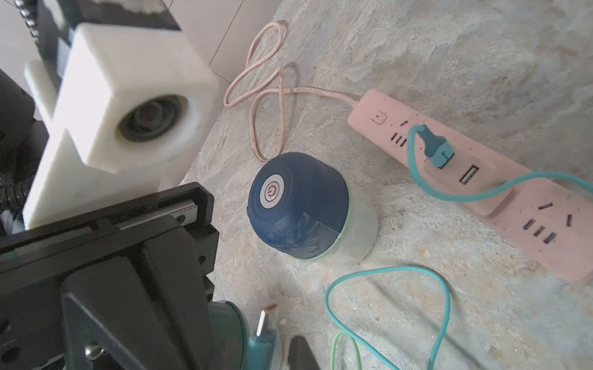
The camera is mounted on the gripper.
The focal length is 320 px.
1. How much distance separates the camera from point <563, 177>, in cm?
22.2 cm
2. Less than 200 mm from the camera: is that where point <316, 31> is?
no
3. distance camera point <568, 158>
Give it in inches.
9.9 in
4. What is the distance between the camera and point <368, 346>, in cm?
29.8 cm
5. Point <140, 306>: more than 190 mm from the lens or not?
no
